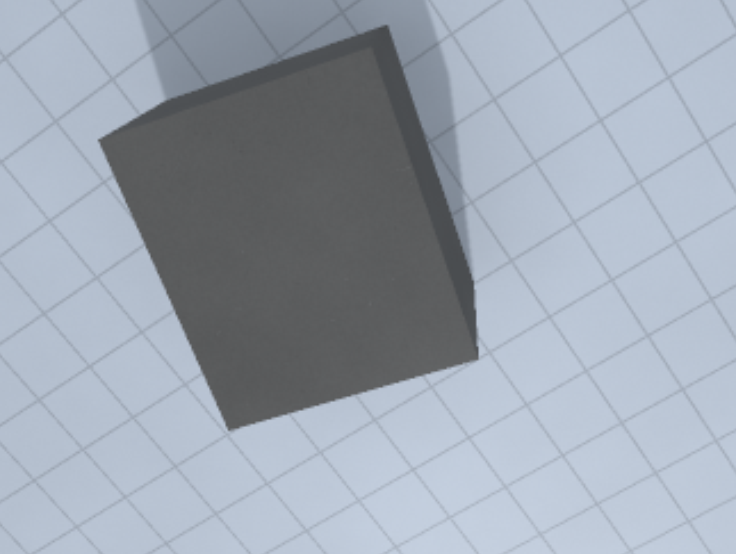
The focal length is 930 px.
1. Farther one, the point at 354,176 or the point at 718,231?
The point at 718,231
2. Who's farther from the camera here, the point at 693,176 or the block at 301,231?
The point at 693,176
3. Camera-to-point at 158,418 range? Answer in mm.
248 millimeters
4. Estimate the distance between the camera and the point at 716,441. Answer in mm.
236 millimeters
